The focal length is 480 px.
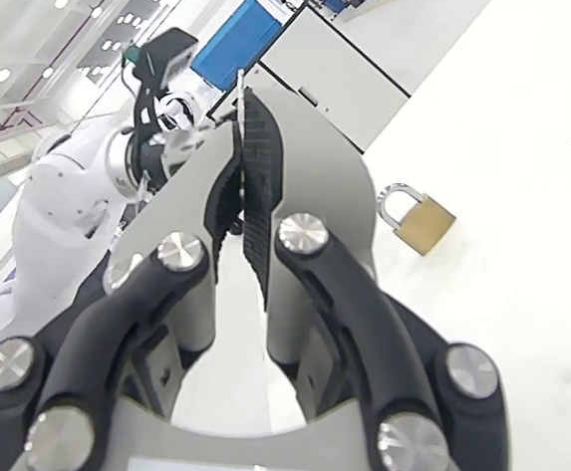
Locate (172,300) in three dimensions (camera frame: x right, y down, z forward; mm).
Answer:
(-19, 11, 83)

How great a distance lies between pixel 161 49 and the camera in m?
0.383

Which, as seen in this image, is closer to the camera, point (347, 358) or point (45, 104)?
point (347, 358)

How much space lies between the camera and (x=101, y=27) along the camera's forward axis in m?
5.398

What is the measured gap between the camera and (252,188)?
0.117 meters

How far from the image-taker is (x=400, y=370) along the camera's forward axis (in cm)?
7.5

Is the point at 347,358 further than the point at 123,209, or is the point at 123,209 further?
the point at 123,209

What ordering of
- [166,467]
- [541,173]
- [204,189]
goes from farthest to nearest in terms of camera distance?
[541,173] > [204,189] > [166,467]

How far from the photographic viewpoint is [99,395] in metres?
0.068

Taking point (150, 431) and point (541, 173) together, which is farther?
point (541, 173)

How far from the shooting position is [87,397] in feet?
0.220

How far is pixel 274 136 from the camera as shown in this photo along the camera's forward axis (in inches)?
4.24

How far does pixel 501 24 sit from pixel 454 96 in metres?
0.114

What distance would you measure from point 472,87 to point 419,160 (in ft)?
0.338

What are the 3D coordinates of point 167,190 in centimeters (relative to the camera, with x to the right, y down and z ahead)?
(-2.5, -1.0, 10.5)

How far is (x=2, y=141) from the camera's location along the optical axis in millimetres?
5463

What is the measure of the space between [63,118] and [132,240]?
20.572ft

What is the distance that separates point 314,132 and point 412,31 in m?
3.809

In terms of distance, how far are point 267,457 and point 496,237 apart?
1.109 feet

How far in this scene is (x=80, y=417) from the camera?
0.063 meters

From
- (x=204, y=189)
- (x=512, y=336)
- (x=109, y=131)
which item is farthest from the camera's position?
(x=109, y=131)

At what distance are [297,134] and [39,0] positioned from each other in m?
5.857

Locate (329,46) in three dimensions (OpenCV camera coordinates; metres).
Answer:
(0.207, -0.805, 1.967)
